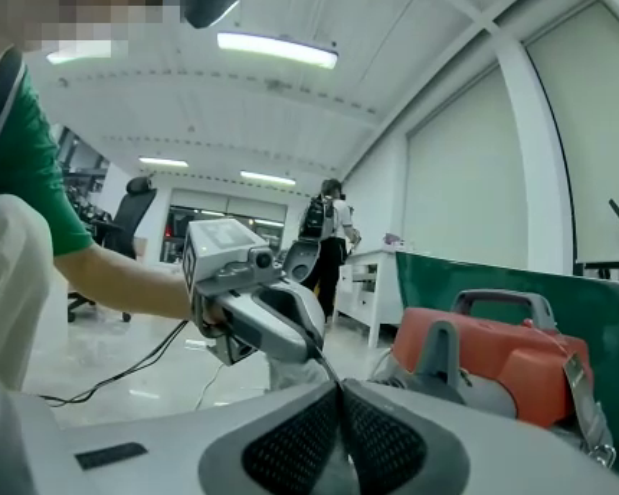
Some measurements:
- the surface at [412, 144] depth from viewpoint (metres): 2.53
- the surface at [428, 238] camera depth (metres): 1.95
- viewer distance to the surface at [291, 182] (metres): 4.82
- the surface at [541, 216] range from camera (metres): 0.78
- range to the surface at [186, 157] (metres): 4.39
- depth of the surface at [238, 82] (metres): 2.52
